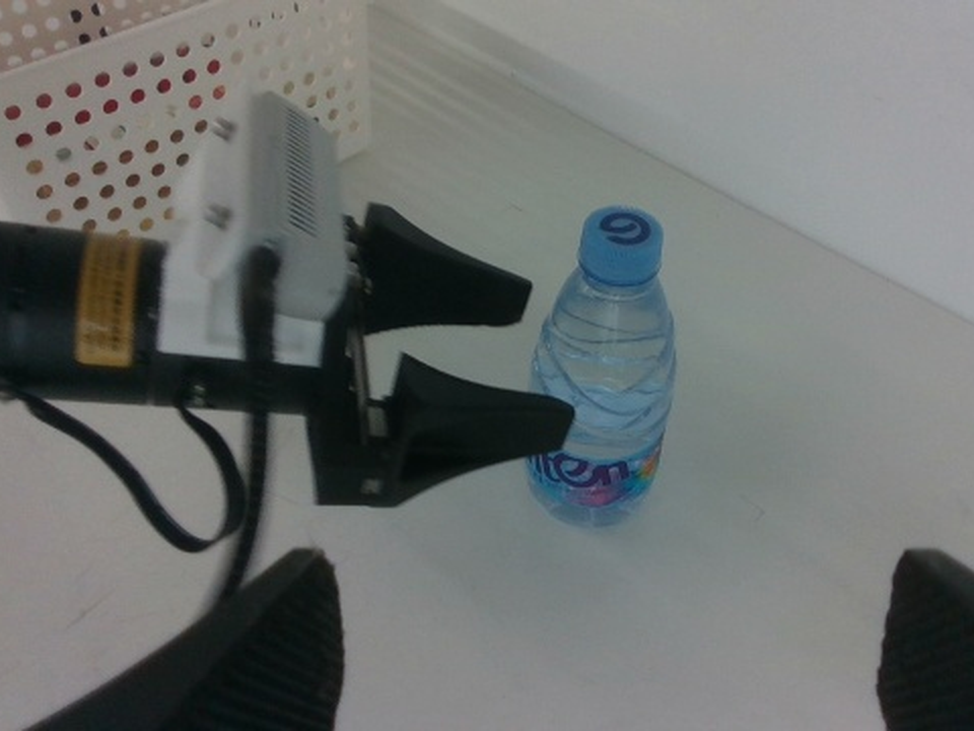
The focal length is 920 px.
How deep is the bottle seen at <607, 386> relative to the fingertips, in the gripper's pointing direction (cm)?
23.6 cm
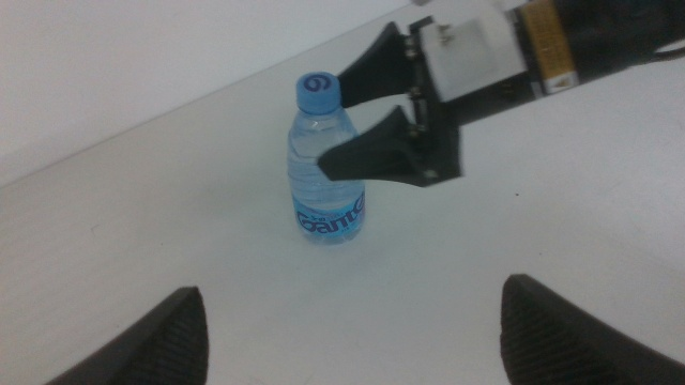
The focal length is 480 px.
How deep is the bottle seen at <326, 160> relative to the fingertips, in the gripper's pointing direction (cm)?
19.4 cm
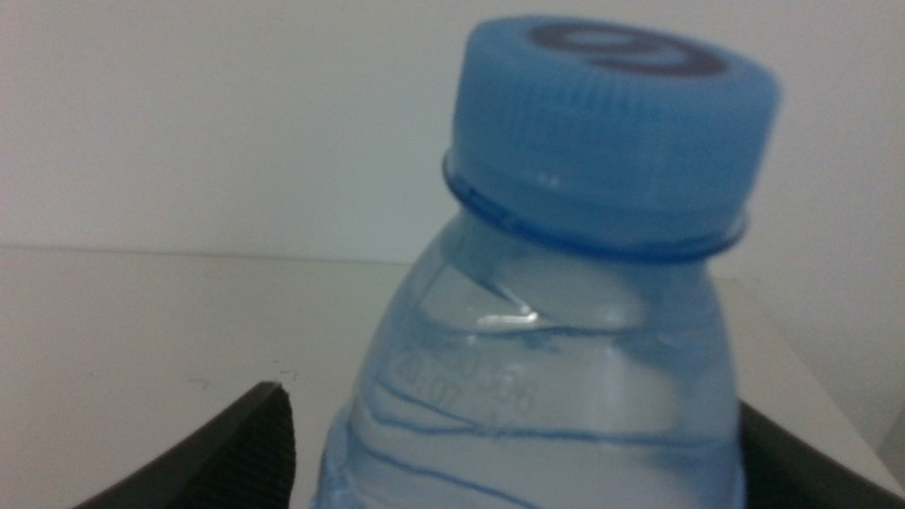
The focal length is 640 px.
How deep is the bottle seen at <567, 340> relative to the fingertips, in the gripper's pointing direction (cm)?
16.3 cm
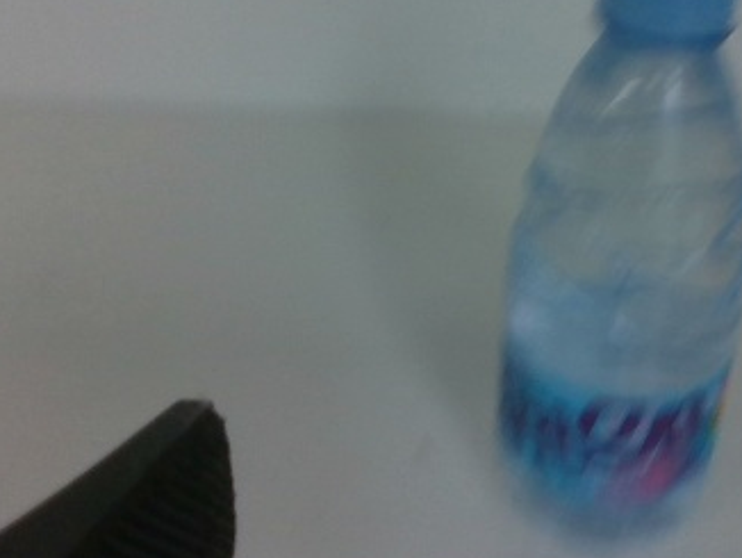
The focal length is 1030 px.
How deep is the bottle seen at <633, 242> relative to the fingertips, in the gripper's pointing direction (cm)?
12.4 cm
